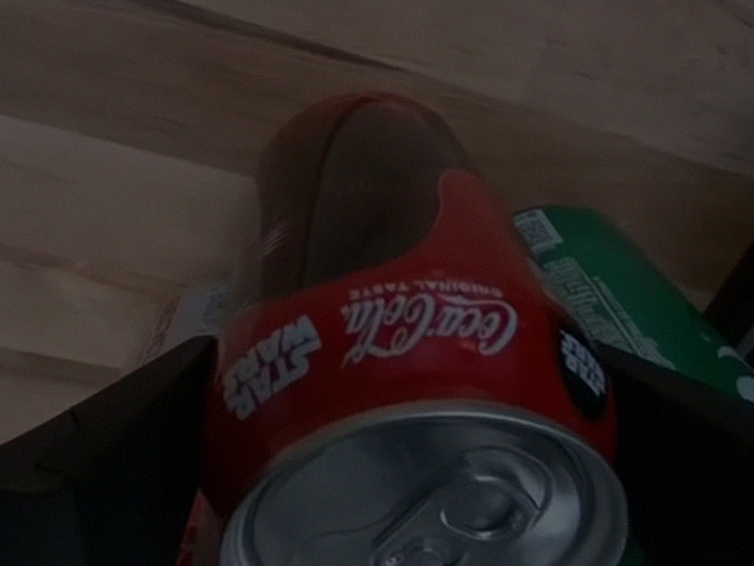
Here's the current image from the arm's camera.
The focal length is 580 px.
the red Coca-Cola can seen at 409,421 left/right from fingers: 0.004 m left
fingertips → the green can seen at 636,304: 0.062 m
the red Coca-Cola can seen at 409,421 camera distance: 0.067 m
